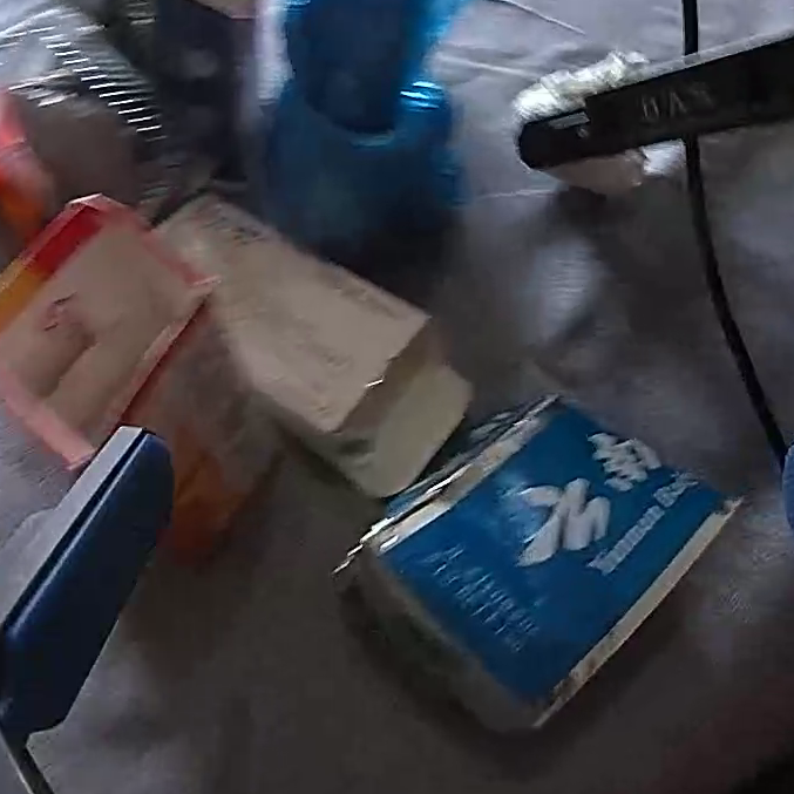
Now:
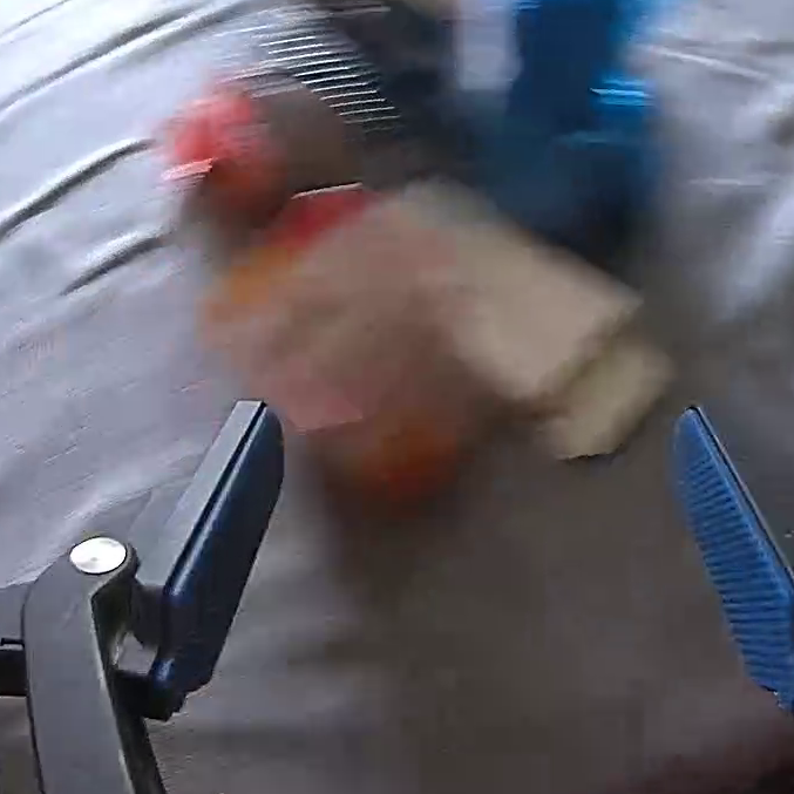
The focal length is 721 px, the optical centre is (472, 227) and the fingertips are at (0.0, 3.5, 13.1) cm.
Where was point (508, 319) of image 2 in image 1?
[300, 345]
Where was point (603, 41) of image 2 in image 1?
[394, 46]
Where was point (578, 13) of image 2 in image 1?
[363, 15]
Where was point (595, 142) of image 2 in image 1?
[381, 150]
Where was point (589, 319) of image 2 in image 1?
[385, 342]
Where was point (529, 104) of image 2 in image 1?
[309, 110]
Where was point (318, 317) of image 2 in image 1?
[74, 346]
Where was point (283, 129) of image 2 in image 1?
[51, 142]
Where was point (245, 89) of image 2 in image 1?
[16, 101]
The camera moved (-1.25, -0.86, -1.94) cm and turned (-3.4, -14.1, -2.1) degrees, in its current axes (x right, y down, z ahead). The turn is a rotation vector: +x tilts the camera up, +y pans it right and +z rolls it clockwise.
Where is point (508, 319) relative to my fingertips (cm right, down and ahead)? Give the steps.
Match in image 1: (300, 345)
Lens distortion: too large to triangulate
Depth by eye ≈ 22.8 cm
Right of the camera = (x − centre x) × depth ÷ focal length = (508 − 472) × 22.8 ÷ 721 = 1.1 cm
Down from the camera = (y − centre y) × depth ÷ focal length = (319 − 227) × 22.8 ÷ 721 = 2.9 cm
From the fingertips = (right, down, depth) − fingertips = (1.1, 2.9, 22.8) − (0.0, 3.5, 13.1) = (1.1, -0.6, 9.7) cm
If I closed now, would that point be between the fingertips? no
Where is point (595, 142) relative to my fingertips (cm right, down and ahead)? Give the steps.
Match in image 1: (381, 150)
Lens distortion: small
With the camera's turn undone = (381, 150) rotated by (3.4, 14.1, 2.1) degrees = (563, 106)
Shift in y = 106 − 142 = -36 px
Pixels from centre = 106 − 227 = -121 px
Depth = (focal length × move down − pixels from centre × move ahead) ÷ shift = (721 × (-0.86) − (-121) × (-1.94)) ÷ (-36) = (-620.06 − 234.74) ÷ (-36) = -854.8 ÷ (-36) = 23.7 cm
Right of the camera = (x − centre x) × depth ÷ focal length = (595 − 472) × 23.7 ÷ 721 = 4.0 cm
Down from the camera = (y − centre y) × depth ÷ focal length = (142 − 227) × 23.7 ÷ 721 = -2.8 cm
From the fingertips = (right, down, depth) − fingertips = (4.0, -2.8, 23.7) − (0.0, 3.5, 13.1) = (4.0, -6.3, 10.6) cm
If I closed now, would that point be between the fingertips? no
